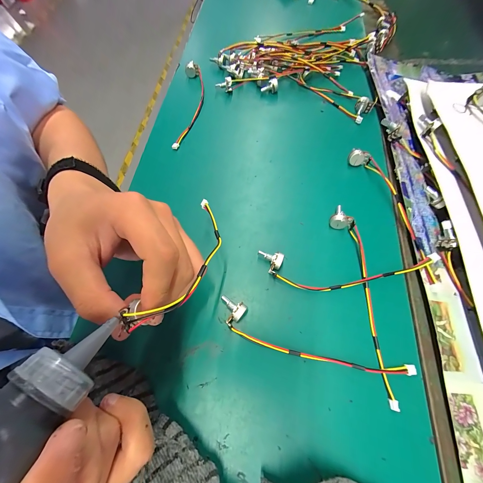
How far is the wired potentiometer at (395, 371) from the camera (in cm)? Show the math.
Edges: (226, 306), (416, 374)
True span ≈ 16.7 cm
Apparent span = sqrt((416 - 226)^2 + (374 - 306)^2) = 202 px
Focal length ≈ 220 px
Depth = focal length * true span / apparent span = 220 * 16.7 / 202 = 18.2 cm
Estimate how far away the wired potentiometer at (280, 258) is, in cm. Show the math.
Edges: (262, 257), (440, 259)
True span ≈ 16.5 cm
Apparent span = sqrt((440 - 262)^2 + (259 - 257)^2) = 178 px
Depth = focal length * true span / apparent span = 220 * 16.5 / 178 = 20.4 cm
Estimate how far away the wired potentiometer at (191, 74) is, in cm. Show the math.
Edges: (191, 60), (176, 150)
True span ≈ 12.7 cm
Apparent span = sqrt((191 - 176)^2 + (150 - 60)^2) = 91 px
Depth = focal length * true span / apparent span = 220 * 12.7 / 91 = 30.7 cm
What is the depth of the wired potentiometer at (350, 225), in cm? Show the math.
Edges: (335, 212), (399, 409)
True span ≈ 18.8 cm
Apparent span = sqrt((399 - 335)^2 + (409 - 212)^2) = 207 px
Depth = focal length * true span / apparent span = 220 * 18.8 / 207 = 20.0 cm
